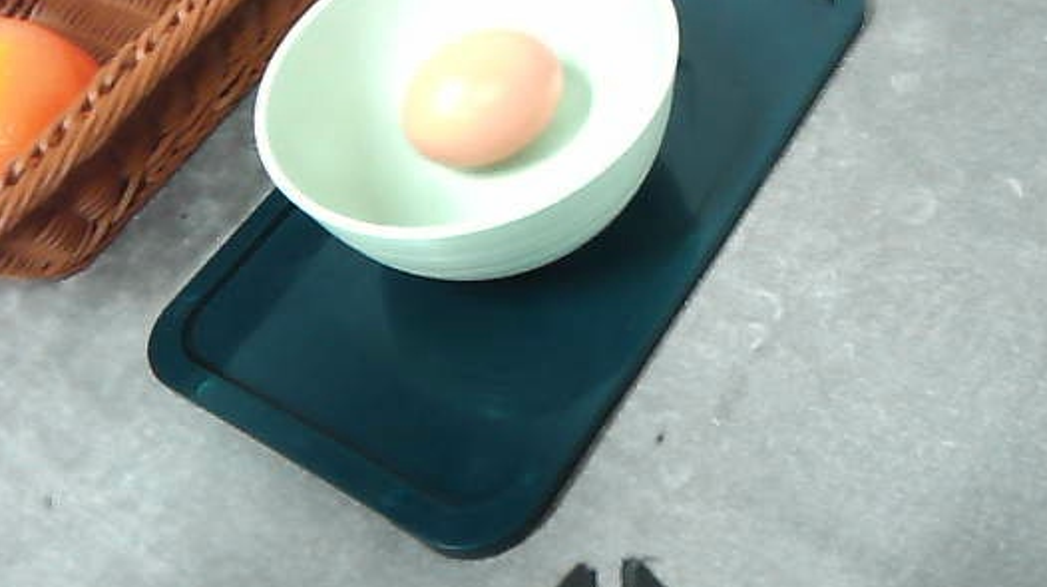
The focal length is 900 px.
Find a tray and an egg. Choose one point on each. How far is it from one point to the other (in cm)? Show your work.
Tray: pixel (450, 402), depth ≈ 28.8 cm
Egg: pixel (480, 100), depth ≈ 29.8 cm
Gap across the image ≈ 10.0 cm
Depth gap = 29.8 − 28.8 = 1.0 cm
Total distance = √(gap across the image² + depth gap²) = √(10.0² + 1.0²) = 10.0 cm
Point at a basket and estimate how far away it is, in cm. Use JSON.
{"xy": [180, 14], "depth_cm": 31.3}
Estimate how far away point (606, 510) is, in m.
0.27
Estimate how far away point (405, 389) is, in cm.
29.3
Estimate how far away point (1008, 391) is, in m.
0.26
